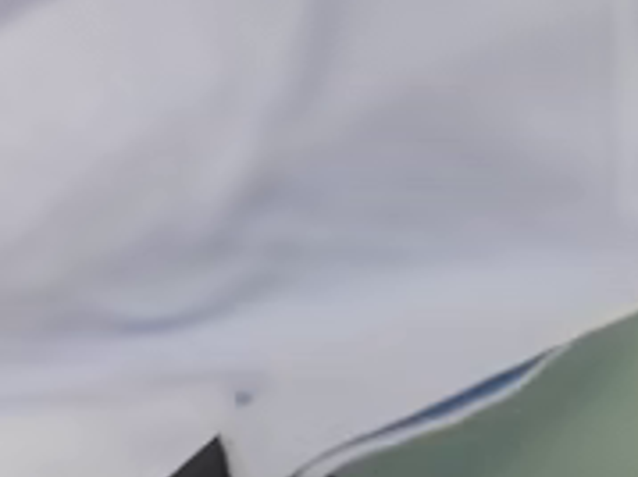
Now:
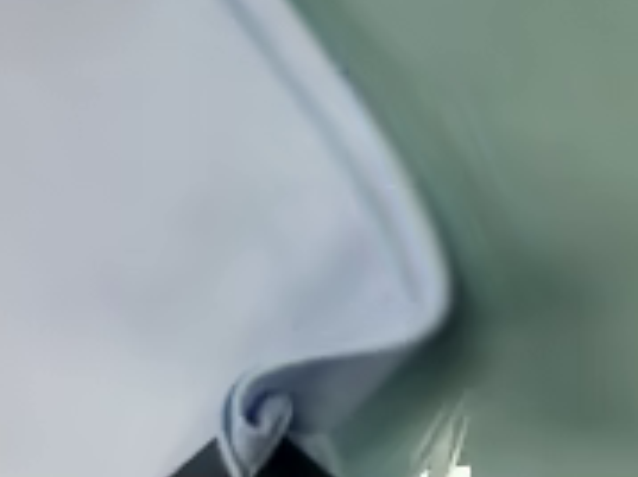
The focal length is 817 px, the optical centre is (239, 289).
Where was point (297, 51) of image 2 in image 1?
out of view
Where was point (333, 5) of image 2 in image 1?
out of view
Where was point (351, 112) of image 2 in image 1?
out of view
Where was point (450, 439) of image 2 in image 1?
out of view
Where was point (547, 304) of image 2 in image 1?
out of view
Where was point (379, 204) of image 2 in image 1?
out of view
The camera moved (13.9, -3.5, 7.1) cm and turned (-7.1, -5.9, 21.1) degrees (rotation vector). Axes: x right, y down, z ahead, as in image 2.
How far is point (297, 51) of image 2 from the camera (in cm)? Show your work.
In image 1: out of view, so can't triangulate
Estimated depth: about 15.8 cm
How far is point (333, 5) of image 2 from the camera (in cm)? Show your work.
In image 1: out of view, so can't triangulate
Estimated depth: about 15.1 cm
